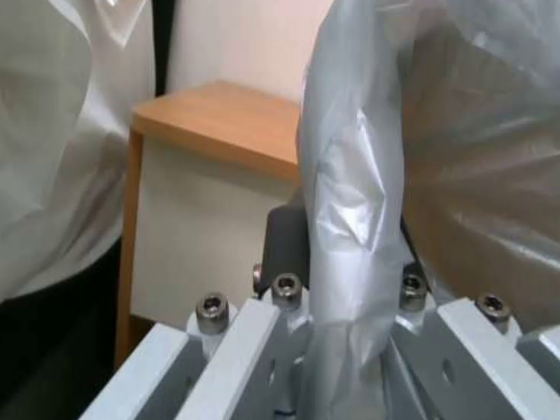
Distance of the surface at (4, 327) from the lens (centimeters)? 35.8
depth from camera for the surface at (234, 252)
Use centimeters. 35.8
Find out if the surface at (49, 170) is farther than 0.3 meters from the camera no
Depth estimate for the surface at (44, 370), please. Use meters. 0.449
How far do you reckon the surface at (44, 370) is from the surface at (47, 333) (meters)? 0.038
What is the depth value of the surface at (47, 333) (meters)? 0.438
